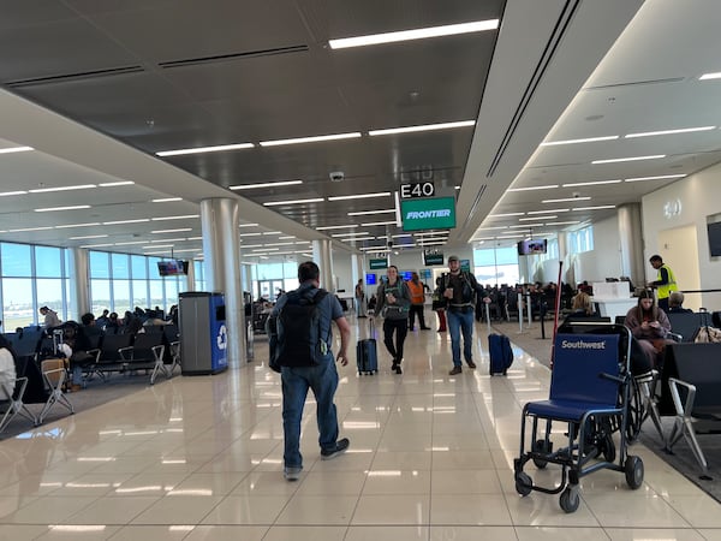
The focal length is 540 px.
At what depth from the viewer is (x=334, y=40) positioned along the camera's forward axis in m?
4.51

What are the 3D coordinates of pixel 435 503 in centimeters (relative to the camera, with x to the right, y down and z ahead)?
(45, 140, 325)

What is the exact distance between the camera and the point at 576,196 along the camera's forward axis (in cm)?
1606

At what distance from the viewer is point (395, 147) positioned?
8117 millimetres

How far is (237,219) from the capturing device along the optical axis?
36.4ft

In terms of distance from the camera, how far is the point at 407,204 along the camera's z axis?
10172mm

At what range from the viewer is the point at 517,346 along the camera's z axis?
35.7 feet

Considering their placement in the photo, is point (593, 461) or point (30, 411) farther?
point (30, 411)

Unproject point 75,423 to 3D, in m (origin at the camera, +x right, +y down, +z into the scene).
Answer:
(-3.27, 1.75, 6.18)

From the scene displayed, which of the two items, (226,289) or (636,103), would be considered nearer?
(636,103)

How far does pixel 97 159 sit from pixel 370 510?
6262 millimetres

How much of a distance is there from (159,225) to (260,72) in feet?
41.3

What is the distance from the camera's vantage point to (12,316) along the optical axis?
19.8 metres

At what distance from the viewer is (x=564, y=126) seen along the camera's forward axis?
8648mm

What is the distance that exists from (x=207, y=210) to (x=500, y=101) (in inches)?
257

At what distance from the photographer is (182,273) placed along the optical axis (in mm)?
24312

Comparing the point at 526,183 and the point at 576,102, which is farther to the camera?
the point at 526,183

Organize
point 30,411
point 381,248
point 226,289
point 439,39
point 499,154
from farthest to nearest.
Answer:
point 381,248
point 226,289
point 499,154
point 30,411
point 439,39

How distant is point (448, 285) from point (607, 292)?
13.8 feet

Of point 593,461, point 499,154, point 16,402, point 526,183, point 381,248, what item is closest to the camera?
point 593,461

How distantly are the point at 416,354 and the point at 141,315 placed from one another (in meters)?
10.8

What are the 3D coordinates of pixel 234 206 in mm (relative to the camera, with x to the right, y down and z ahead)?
(-2562, -1312, 11008)

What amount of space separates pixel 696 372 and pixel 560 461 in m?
1.52
